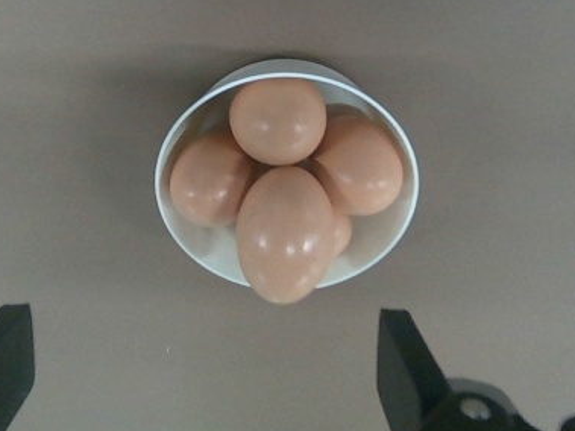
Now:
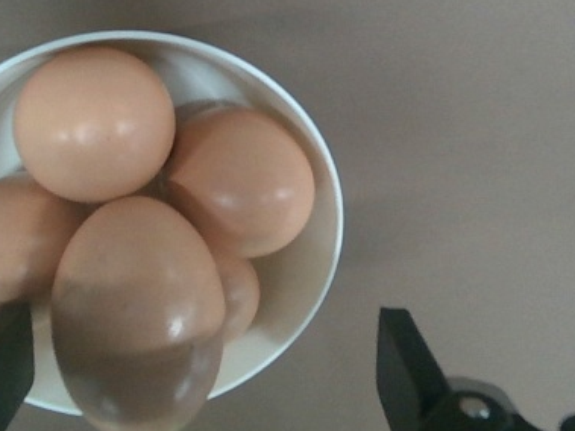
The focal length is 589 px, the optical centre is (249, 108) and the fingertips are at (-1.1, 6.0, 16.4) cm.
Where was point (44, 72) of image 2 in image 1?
[256, 86]
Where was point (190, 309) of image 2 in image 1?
[316, 238]
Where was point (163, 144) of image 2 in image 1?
[316, 138]
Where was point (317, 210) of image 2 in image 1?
[401, 195]
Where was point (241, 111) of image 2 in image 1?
[367, 124]
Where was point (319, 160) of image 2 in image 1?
[409, 167]
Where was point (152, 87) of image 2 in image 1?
[316, 103]
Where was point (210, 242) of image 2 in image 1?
[332, 200]
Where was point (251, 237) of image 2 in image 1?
[355, 204]
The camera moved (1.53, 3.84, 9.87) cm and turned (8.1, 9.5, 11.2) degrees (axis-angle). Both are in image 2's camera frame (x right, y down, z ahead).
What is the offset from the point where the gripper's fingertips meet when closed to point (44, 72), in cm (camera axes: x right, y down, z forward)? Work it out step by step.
Match in image 1: (256, 86)
Lens distortion: small
With the camera's turn undone = (256, 86) rotated by (-8.1, -9.5, -11.2) degrees = (162, 178)
Disparity in x = 162 - 44 = 118 px
Pixels from centre = 162 - 249 = -87 px
Depth = (focal length · move right - pixels from centre · move ahead) / disparity = (589 · 1.53 - (-87) · 9.87) / 118 = (901.17 - (-858.69)) / 118 = 1759.86 / 118 = 14.9 cm
Right of the camera = (x - centre x) · depth / focal length = (44 - 249) · 14.9 / 589 = -5.2 cm
Down from the camera = (y - centre y) · depth / focal length = (72 - 108) · 14.9 / 589 = -0.9 cm
Offset = (right, down, depth) - fingertips = (-5.2, -0.9, 14.9) - (-1.1, 6.0, 16.4) = (-4.1, -6.9, -1.5) cm
If I closed now, would that point be between the fingertips? no
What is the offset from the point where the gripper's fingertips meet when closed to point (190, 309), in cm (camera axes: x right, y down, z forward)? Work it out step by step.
Match in image 1: (316, 238)
Lens distortion: small
With the camera's turn undone = (316, 238) rotated by (-8.1, -9.5, -11.2) degrees = (252, 320)
Disparity in x = 252 - 190 = 62 px
Pixels from centre = 252 - 249 = 3 px
Depth = (focal length · move right - pixels from centre · move ahead) / disparity = (589 · 1.53 - 3 · 9.87) / 62 = (901.17 - 29.61) / 62 = 871.56 / 62 = 14.1 cm
Right of the camera = (x - centre x) · depth / focal length = (190 - 249) · 14.1 / 589 = -1.4 cm
Down from the camera = (y - centre y) · depth / focal length = (309 - 108) · 14.1 / 589 = 4.8 cm
Offset = (right, down, depth) - fingertips = (-1.4, 4.8, 14.1) - (-1.1, 6.0, 16.4) = (-0.3, -1.2, -2.3) cm
If I closed now, would that point be between the fingertips? maybe
